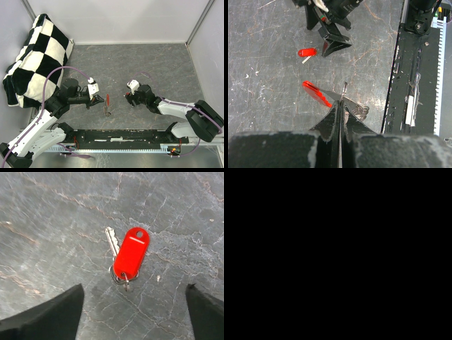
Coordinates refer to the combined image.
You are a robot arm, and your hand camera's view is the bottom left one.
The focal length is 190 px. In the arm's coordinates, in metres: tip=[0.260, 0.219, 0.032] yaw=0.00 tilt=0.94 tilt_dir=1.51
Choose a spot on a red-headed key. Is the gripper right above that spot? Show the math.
Red-headed key: pixel (130, 255)
Where the gripper would land: (132, 286)
Offset right in the image ≈ -0.002 m
Offset up in the image ≈ 0.028 m
Image right, in the arm's axes = (cos(yaw), sin(yaw)) = (cos(0.00), sin(0.00)) = (1.000, 0.000)
Image up, in the arm's axes = (-sin(yaw), cos(yaw)) = (0.000, 1.000)
Move = offset right * image right + offset up * image up = -0.002 * (1.000, 0.000) + 0.028 * (0.000, 1.000) = (-0.002, 0.028) m
New position = tip + move = (0.260, 0.219) + (-0.002, 0.028) = (0.258, 0.247) m
Distance to move = sqrt((-0.002)^2 + 0.028^2) = 0.028 m
Lined up (within 0.02 m)? 0.028 >= 0.02, so no
